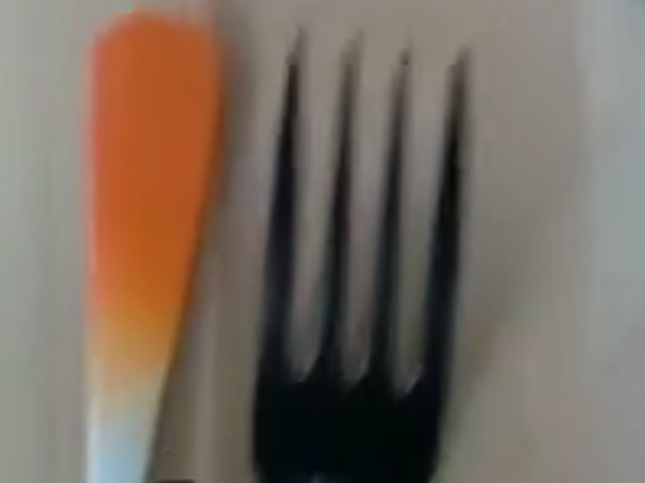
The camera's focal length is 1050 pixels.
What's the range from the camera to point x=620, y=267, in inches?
about 5.7 inches

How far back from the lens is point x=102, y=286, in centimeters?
about 15.0 centimeters

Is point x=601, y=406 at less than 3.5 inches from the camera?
no

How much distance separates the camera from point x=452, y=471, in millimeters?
about 143 millimeters

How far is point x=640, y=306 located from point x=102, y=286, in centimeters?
about 7.3 centimeters

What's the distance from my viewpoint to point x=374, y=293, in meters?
about 0.146 meters

